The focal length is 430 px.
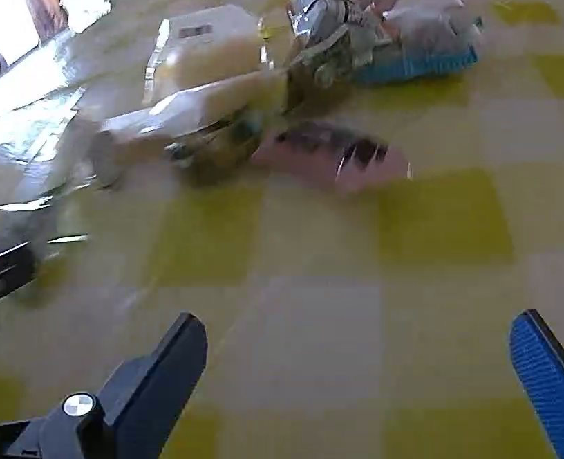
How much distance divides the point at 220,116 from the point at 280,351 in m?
0.131

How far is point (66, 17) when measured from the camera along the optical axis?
4092 mm

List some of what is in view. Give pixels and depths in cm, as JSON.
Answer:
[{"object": "pink packet", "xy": [337, 157], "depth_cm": 19.1}]

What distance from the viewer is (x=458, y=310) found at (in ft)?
0.474

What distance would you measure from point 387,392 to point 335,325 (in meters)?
0.034

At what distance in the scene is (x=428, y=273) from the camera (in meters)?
0.159

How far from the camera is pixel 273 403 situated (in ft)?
0.471

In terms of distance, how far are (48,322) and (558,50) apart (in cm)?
36.9

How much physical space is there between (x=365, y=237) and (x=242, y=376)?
0.254 feet

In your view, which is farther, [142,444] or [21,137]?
[21,137]

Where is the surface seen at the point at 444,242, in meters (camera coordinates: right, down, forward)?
(0.066, 0.006, 0.166)

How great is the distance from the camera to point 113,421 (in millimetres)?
72

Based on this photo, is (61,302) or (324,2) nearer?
(61,302)

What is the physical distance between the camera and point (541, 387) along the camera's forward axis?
0.082 metres

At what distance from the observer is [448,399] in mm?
125

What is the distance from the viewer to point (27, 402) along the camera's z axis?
17.0 centimetres

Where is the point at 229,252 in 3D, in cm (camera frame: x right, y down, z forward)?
(-2.4, 1.1, 19.6)

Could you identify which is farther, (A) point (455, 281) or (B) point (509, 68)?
(B) point (509, 68)
